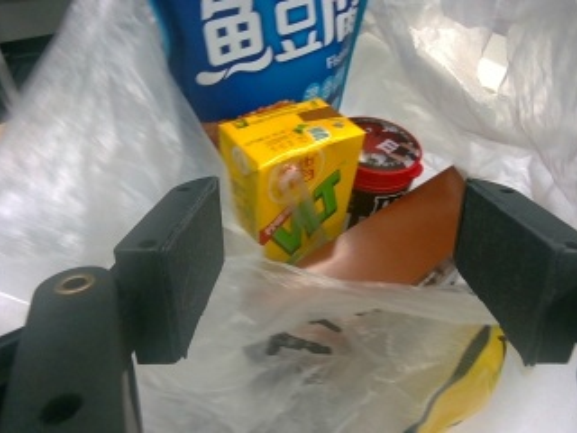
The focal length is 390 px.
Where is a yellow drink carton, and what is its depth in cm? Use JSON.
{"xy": [291, 147], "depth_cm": 18.3}
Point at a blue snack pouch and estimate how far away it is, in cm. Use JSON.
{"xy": [258, 53], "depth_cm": 19.7}
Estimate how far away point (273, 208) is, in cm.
19.7
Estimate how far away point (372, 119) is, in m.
0.275
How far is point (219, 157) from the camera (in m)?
0.200
